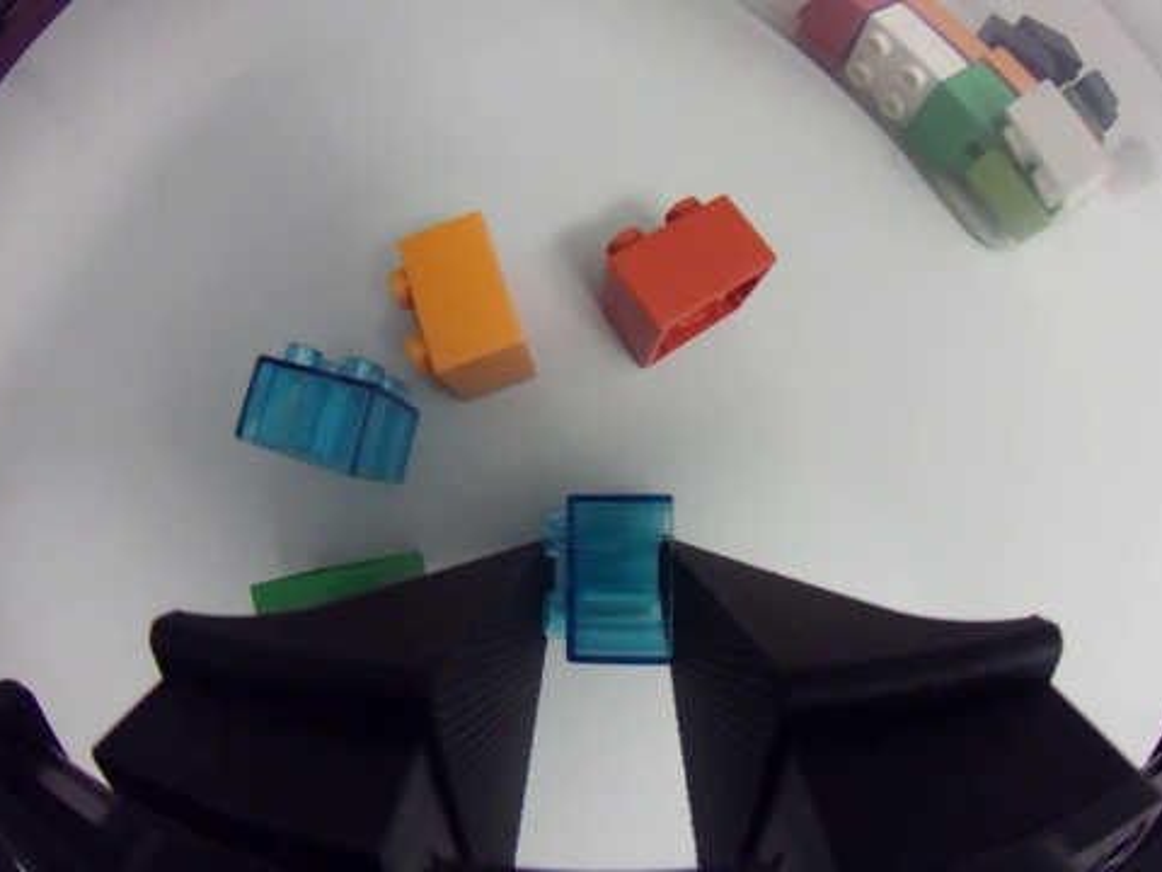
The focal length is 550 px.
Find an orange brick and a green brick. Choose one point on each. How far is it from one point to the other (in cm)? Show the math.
Orange brick: at (468, 350), depth ~ 10.3 cm
Green brick: at (301, 592), depth ~ 9.2 cm
Offset in the image plane ~ 5.9 cm
Depth offset = 10.3 - 9.2 = 1.1 cm
Total distance = sqrt(offset in the image plane**2 + depth offset**2) = sqrt(5.9**2 + 1.1**2) = 6.0 cm
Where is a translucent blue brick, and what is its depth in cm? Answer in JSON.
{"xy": [328, 412], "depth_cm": 10.0}
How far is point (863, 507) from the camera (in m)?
0.134
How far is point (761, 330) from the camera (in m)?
0.140
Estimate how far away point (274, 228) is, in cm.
13.8
